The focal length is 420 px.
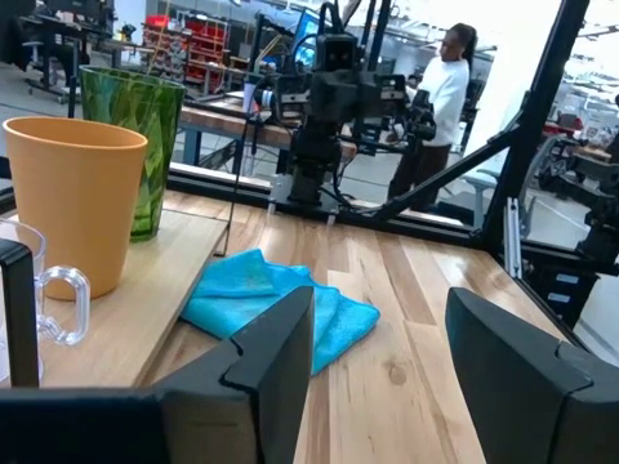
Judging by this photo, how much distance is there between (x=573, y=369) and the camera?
0.062 metres

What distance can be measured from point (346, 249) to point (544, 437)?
59.6 centimetres

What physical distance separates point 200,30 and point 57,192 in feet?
16.028

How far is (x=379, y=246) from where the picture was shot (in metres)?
0.690

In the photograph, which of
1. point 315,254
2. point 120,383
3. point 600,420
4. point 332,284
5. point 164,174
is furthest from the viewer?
point 315,254

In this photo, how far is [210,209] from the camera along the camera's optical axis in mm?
706

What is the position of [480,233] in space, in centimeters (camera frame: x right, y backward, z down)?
(32.5, -76.7, 0.4)

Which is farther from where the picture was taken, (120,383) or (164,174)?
(164,174)

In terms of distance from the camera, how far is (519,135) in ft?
2.306

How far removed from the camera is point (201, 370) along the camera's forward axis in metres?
0.065

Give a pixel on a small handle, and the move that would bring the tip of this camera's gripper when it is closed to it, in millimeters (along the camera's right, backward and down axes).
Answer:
[66, 306], offset (-196, -211, 34)

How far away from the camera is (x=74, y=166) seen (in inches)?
11.07

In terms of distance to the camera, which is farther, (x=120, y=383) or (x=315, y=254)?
(x=315, y=254)

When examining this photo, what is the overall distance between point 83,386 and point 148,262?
0.176 m

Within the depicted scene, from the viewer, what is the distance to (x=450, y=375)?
39.3cm

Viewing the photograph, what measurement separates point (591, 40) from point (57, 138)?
16.732 feet

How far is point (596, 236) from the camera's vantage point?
0.781 m

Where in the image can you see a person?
(446, 79)

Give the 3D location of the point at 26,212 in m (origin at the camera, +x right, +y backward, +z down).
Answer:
(-0.190, -0.299, -0.013)
